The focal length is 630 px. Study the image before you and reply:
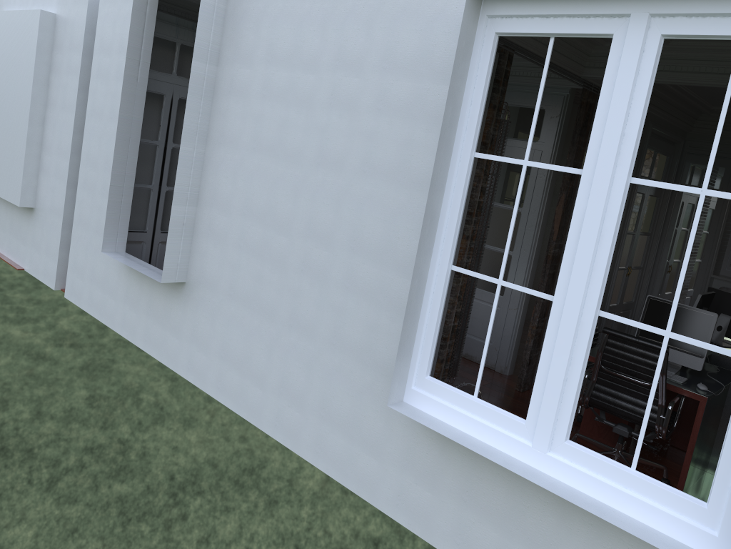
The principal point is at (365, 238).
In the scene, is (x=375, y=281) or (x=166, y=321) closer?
(x=375, y=281)

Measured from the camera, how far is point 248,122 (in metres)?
4.27

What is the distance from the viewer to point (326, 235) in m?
3.76

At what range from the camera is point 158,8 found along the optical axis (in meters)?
6.05

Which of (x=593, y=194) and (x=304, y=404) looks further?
(x=304, y=404)

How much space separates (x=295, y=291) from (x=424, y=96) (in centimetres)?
144

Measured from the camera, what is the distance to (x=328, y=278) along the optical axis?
374 centimetres

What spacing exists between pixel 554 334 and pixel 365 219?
1294mm

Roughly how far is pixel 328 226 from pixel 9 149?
4.71 metres

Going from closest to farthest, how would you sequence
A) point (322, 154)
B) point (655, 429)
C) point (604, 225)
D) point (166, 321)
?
1. point (604, 225)
2. point (322, 154)
3. point (655, 429)
4. point (166, 321)

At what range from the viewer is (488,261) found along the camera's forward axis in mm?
6318

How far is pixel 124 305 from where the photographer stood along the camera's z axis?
17.5 ft

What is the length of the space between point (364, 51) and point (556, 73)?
1.97m

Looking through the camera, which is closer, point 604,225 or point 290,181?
point 604,225

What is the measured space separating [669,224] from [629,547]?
5870 mm

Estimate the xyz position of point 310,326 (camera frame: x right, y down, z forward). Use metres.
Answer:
(-0.34, 0.53, 3.84)

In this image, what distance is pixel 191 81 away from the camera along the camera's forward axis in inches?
173

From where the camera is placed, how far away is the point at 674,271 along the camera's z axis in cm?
865

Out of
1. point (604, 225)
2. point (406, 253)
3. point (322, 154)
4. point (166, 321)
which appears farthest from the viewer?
point (166, 321)

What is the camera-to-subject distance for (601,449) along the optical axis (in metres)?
4.79

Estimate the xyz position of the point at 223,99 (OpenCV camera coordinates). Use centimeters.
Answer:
(-101, -99, 447)

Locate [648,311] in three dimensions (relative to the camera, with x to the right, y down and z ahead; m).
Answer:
(2.09, 0.53, 4.66)

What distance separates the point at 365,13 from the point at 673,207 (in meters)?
5.54
